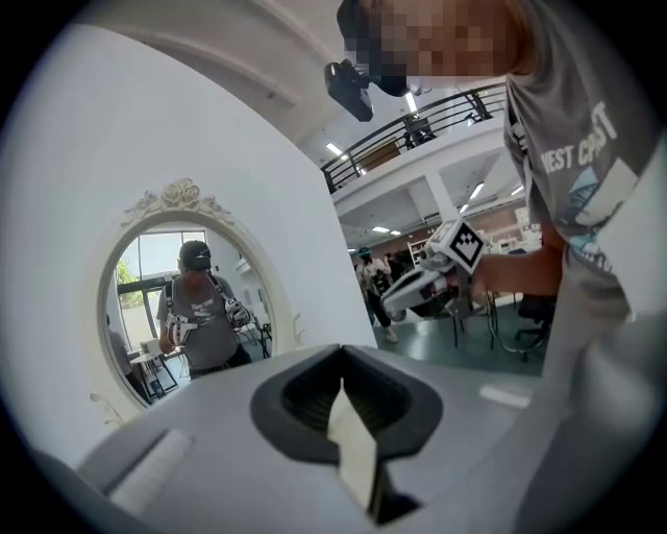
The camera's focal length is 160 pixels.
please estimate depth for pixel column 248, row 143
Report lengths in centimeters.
Its depth is about 52.7 cm.
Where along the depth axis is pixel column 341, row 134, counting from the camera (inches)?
124.0 in from the camera.
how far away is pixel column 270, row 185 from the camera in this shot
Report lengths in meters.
It's about 0.596 m away.
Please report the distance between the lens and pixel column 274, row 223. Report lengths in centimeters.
Its depth is about 57.3 cm.
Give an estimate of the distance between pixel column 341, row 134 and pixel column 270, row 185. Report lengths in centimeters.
I'd say 391.4 cm.
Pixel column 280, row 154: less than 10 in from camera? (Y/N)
N.
